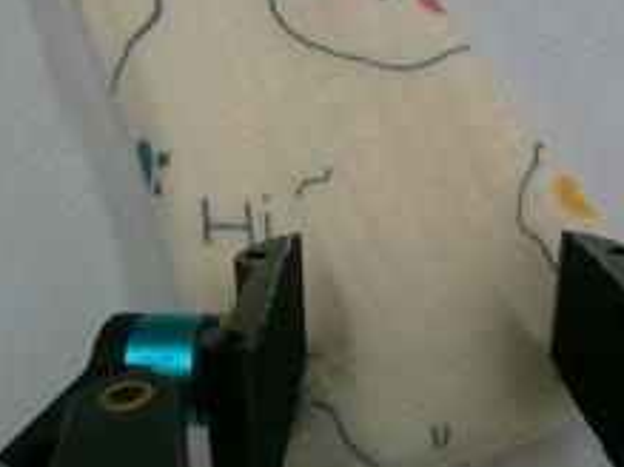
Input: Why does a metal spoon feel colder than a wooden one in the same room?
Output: Metal conducts heat away from your hand faster than wood does.
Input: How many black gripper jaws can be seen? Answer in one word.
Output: Two
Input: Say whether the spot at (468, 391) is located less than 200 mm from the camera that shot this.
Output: Yes
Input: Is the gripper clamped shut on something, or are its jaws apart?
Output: Its jaws are apart
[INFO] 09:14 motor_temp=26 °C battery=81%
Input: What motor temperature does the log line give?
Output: 26 °C
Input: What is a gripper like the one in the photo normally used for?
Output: It is used to grasp and move objects.
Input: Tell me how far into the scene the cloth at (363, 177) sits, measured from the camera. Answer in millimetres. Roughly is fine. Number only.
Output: 118
